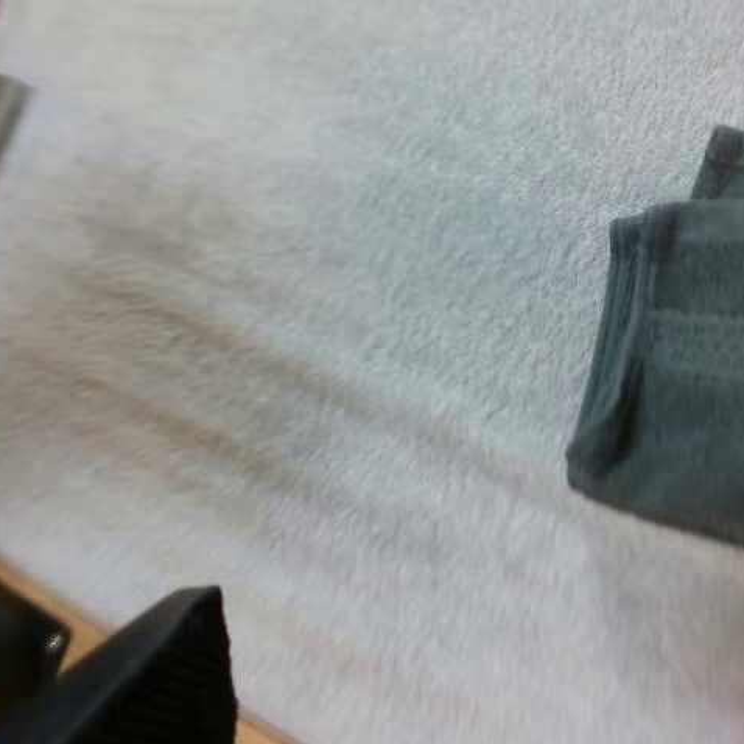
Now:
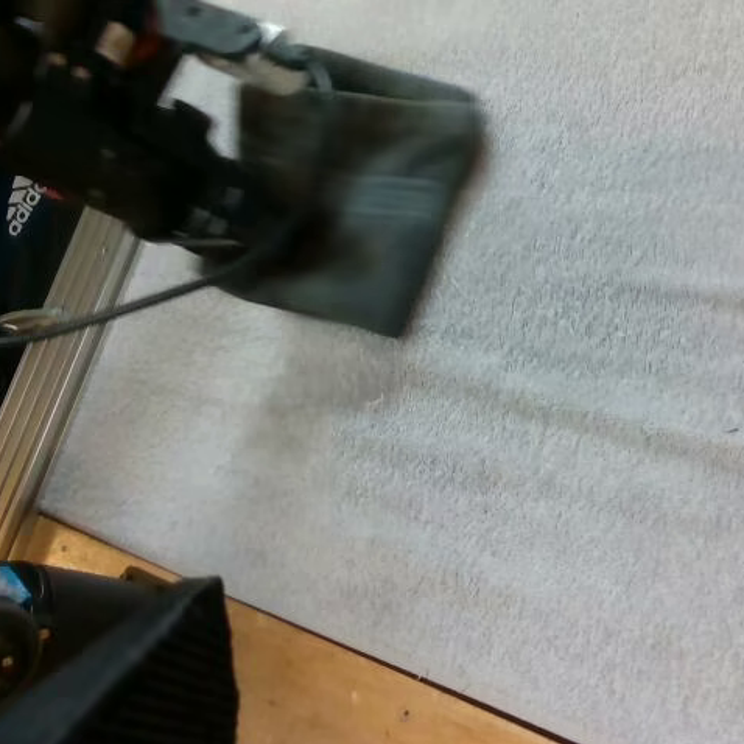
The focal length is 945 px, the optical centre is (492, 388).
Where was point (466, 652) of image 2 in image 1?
out of view
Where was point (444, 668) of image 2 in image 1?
out of view
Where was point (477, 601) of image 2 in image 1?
[417, 701]
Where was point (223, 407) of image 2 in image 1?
[106, 390]
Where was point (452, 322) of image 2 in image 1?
[403, 337]
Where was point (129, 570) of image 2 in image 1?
out of view
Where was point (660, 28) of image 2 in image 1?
out of view
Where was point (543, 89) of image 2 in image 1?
[538, 48]
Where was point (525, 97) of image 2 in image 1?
[513, 53]
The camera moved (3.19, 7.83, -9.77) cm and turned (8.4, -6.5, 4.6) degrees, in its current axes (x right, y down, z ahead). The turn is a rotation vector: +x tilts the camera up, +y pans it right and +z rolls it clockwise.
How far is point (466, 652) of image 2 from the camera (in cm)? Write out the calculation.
In image 1: out of view, so can't triangulate
Estimated depth ~ 45.3 cm
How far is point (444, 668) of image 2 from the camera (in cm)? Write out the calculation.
In image 1: out of view, so can't triangulate
Estimated depth ~ 45.7 cm
